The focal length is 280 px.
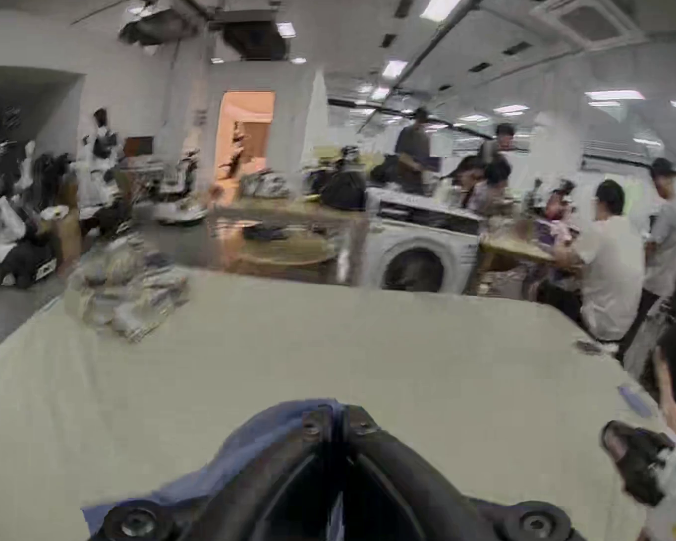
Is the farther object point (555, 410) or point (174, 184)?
point (174, 184)

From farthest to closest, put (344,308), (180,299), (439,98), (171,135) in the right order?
(439,98) > (171,135) > (344,308) > (180,299)

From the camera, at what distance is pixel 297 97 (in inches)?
203.81

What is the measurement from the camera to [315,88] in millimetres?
5378

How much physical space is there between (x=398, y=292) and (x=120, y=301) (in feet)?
2.936

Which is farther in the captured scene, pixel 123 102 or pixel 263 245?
pixel 123 102

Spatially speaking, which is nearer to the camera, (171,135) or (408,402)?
(408,402)

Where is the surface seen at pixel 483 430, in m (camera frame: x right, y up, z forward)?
(0.287, -0.309, 0.447)

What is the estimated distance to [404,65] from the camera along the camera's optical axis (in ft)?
17.470

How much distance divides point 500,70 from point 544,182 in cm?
395.3

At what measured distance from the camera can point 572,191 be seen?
126.91 inches

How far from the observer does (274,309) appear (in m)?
0.776

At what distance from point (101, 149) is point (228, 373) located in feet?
11.228

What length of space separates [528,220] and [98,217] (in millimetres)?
4083

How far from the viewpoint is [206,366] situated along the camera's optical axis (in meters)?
0.510

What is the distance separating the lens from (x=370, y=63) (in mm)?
6480

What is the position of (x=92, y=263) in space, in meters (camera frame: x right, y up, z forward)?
(-0.696, 0.031, 0.605)

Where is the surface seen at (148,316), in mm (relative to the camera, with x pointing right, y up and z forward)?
(-464, -108, 587)

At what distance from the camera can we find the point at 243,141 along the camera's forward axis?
18.406 ft

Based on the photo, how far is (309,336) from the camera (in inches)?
26.55

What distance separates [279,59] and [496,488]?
6.789 meters

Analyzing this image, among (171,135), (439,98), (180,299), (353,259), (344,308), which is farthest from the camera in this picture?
(439,98)

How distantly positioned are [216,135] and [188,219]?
3.156 meters
